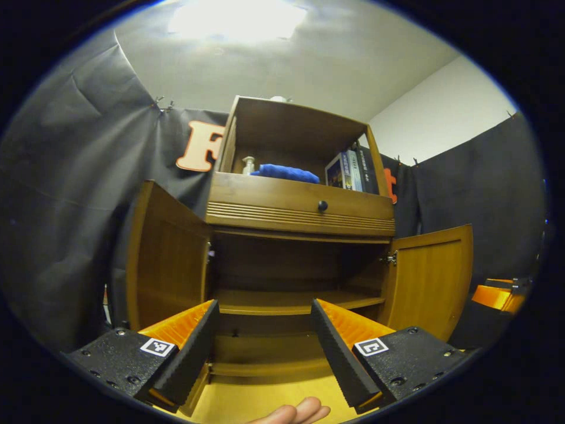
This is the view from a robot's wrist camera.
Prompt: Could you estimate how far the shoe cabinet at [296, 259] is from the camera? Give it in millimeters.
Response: 739

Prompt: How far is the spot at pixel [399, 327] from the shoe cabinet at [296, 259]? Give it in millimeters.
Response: 497

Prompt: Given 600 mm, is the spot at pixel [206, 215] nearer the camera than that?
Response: Yes

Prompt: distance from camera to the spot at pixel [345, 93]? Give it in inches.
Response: 65.2

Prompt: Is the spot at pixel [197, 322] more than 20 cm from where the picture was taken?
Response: No

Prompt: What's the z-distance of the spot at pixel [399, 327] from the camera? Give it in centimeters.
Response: 36.4

